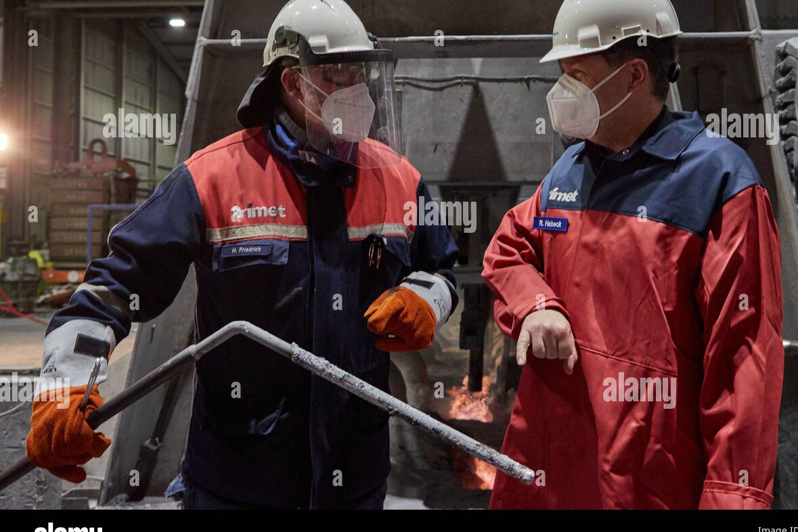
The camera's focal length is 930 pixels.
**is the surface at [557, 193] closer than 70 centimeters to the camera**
No.

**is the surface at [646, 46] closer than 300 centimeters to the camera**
Yes.

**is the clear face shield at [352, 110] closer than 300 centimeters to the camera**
Yes.

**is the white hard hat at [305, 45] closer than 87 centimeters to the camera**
No.

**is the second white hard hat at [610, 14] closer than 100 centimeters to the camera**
No.

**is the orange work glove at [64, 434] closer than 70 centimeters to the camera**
No.

